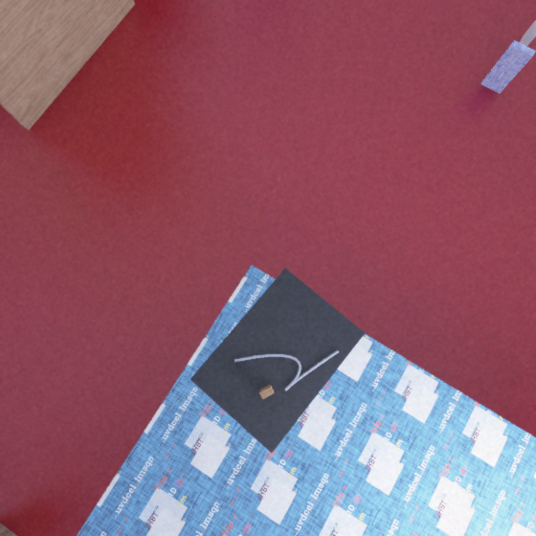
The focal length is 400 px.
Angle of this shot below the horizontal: 77 deg
